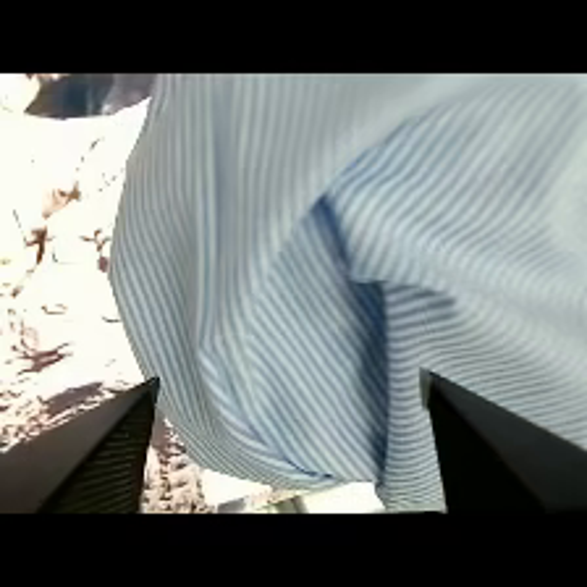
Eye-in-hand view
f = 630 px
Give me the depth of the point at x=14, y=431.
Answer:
~11.8 in
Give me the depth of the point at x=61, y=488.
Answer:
~3.9 in
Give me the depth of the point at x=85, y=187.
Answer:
~11.1 in
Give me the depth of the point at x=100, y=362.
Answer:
~11.9 in
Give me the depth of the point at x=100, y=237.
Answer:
~11.3 in
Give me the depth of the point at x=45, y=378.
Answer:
~11.7 in
